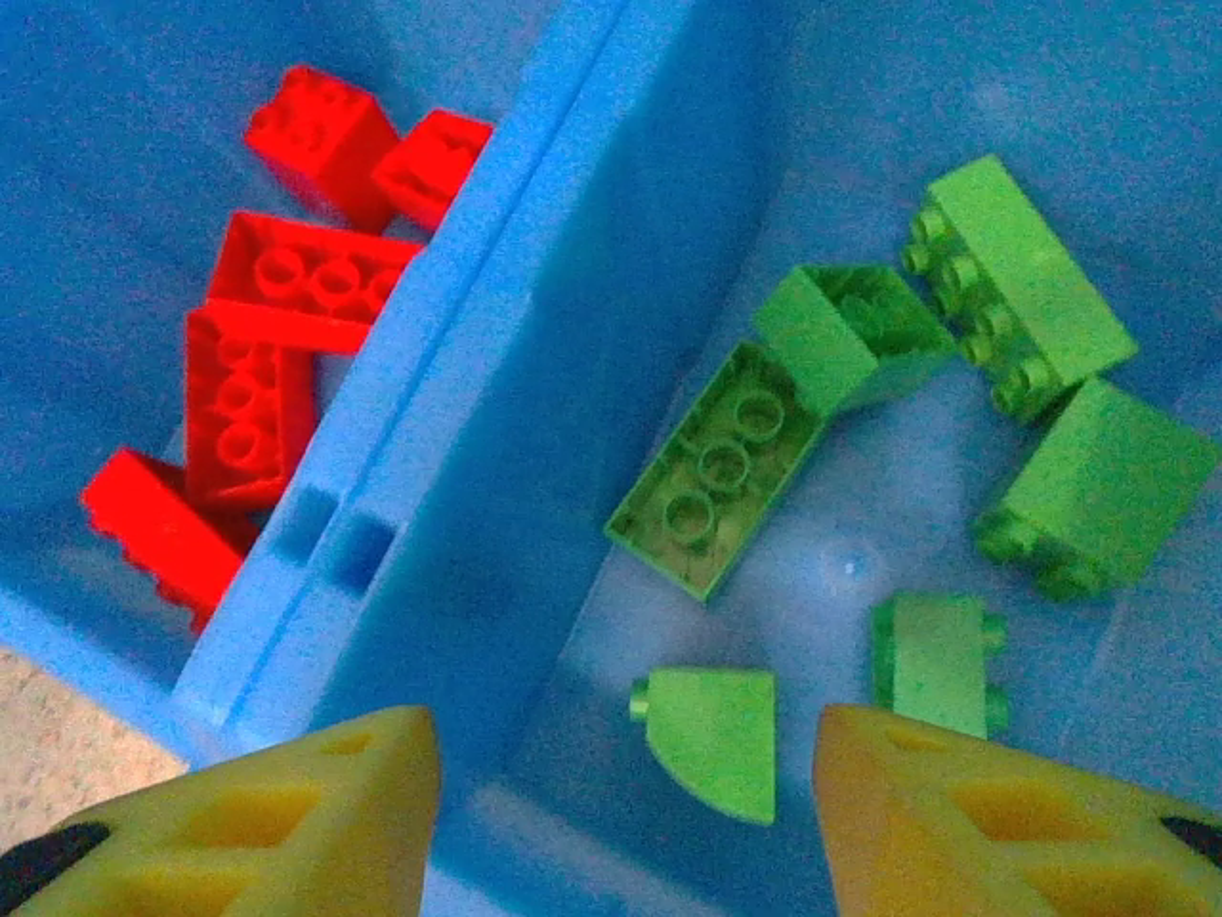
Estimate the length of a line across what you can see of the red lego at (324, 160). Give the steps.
Real span ≈ 3.9 cm
Edge pixels: (305, 204), (357, 89)
Apparent span = √((357 - 305)² + (204 - 89)²) = 126 px
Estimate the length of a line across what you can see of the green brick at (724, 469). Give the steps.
Real span ≈ 3.1 cm
Edge pixels: (674, 434), (772, 504)
Apparent span = √((772 - 674)² + (504 - 434)²) = 120 px
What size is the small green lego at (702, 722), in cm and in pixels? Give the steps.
Real span ≈ 2.8 cm
Edge pixels: (702, 669), (702, 801)
Apparent span = 801 - 669 = 132 px
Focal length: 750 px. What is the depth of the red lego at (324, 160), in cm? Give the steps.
Depth = focal length × real span / apparent span = 750 × 3.9 / 126 = 23.2 cm
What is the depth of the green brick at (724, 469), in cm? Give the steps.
Depth = focal length × real span / apparent span = 750 × 3.1 / 120 = 19.4 cm
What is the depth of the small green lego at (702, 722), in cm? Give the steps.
Depth = focal length × real span / apparent span = 750 × 2.8 / 132 = 15.9 cm
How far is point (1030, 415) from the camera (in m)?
0.195
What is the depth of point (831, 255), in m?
0.225
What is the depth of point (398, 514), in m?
0.110
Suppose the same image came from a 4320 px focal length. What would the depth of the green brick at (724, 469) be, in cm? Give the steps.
Depth = focal length × real span / apparent span = 4320 × 3.1 / 120 = 111.6 cm
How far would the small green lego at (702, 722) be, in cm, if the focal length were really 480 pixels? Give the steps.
Depth = focal length × real span / apparent span = 480 × 2.8 / 132 = 10.2 cm
